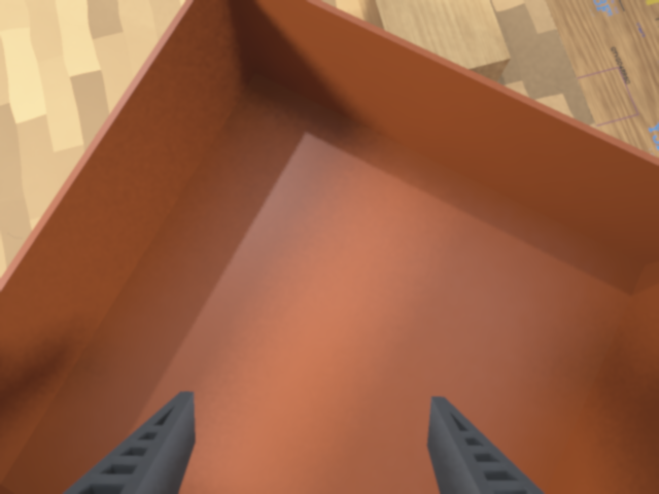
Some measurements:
Please estimate how far the bin at (335, 271) lies from the block at (446, 30). In centimetres, please. A rough figure will do. Answer in a sentence.
The distance is about 13 centimeters.
Work out whether the surface at (71, 220) or the block at (446, 30) is the more distant one. Answer in a sentence.
The block at (446, 30) is further away.
For my depth test, please say which of the surface at (15, 371) and the bin at (335, 271) is the farther object. Answer in a sentence.
That's the bin at (335, 271).
